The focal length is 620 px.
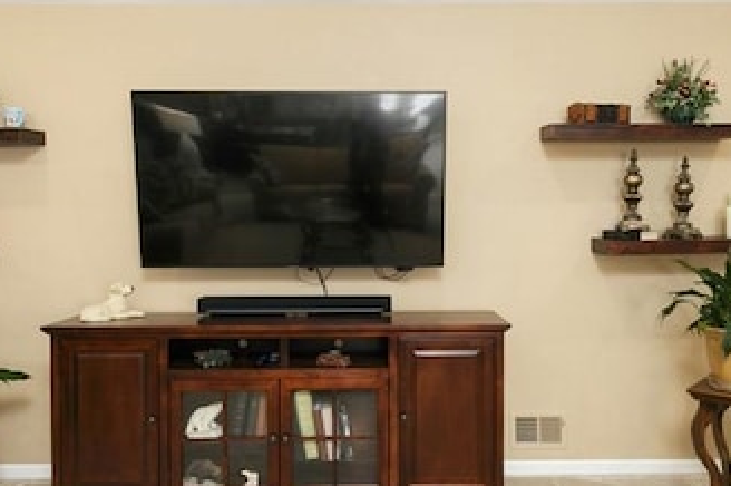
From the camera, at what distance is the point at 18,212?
2801 mm

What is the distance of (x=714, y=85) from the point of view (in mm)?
3301

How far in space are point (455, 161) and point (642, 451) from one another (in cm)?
168

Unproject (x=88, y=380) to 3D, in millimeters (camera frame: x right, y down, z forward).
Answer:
(-1152, 568, 2397)

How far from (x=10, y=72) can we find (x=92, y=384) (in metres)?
1.60

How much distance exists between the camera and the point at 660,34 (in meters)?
3.30

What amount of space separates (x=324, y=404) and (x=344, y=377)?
5.6 inches

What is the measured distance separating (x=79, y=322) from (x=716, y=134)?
2988 mm

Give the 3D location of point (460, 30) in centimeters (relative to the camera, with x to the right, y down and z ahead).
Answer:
(44, -104, 315)

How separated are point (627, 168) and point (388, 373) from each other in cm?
158

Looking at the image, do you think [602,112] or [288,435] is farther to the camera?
[602,112]

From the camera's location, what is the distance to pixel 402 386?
2.62m

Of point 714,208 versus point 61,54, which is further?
point 714,208

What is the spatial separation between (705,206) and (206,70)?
2.53 meters

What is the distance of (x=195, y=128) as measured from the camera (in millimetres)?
2695

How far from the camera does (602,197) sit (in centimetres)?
326

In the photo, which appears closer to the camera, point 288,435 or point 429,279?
point 288,435

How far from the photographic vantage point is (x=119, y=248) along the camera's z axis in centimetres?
289

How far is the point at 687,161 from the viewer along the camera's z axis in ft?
10.6

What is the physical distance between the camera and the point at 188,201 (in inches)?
108

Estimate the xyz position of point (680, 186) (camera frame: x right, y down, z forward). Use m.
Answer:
(1.43, -0.27, 3.18)
